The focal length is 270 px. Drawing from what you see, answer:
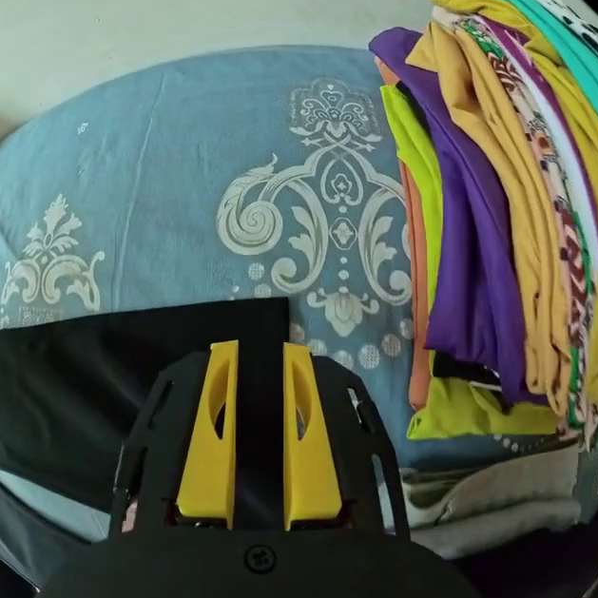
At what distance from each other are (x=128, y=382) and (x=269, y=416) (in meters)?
0.14

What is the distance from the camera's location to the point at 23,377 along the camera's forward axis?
20.8 cm

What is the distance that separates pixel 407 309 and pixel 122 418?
27.5cm

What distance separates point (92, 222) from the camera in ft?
0.81

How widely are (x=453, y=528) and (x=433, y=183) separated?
249 mm

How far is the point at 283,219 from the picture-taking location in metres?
0.24

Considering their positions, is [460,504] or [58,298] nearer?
[460,504]

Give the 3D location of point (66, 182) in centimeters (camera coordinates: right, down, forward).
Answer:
(-30.4, -18.1, 26.4)

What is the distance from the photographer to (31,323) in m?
0.23

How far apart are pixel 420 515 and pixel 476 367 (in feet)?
0.34

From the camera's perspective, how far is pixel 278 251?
229 millimetres

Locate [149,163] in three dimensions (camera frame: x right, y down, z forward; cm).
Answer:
(-16.0, -16.2, 25.7)

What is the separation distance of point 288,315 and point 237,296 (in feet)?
0.15

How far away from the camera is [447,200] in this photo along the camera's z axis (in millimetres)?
127

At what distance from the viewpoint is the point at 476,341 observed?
112mm

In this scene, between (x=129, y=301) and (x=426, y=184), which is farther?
(x=129, y=301)

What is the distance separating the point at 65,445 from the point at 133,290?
0.19 metres

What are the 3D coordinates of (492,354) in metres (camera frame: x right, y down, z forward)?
(0.094, 0.021, 0.110)

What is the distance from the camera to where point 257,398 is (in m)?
0.20

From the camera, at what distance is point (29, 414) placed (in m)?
0.20
